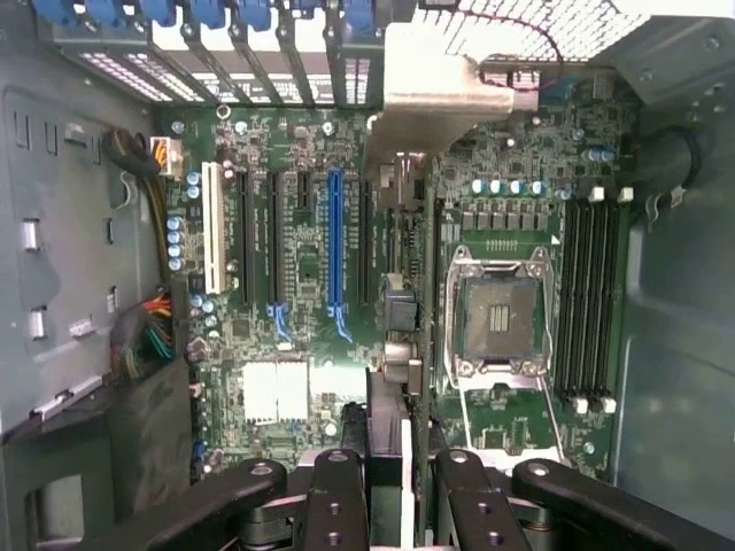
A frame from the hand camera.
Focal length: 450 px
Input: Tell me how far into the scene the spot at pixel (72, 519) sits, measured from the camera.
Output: About 7.7in.
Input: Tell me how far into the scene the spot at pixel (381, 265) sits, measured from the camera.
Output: About 12.3in.
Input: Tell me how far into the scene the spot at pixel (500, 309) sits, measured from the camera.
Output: About 12.6in.
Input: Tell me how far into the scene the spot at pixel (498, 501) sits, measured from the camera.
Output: About 3.3in.
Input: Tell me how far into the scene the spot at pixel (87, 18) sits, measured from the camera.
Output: About 7.3in.
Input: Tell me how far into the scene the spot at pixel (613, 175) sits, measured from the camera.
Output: About 12.3in.
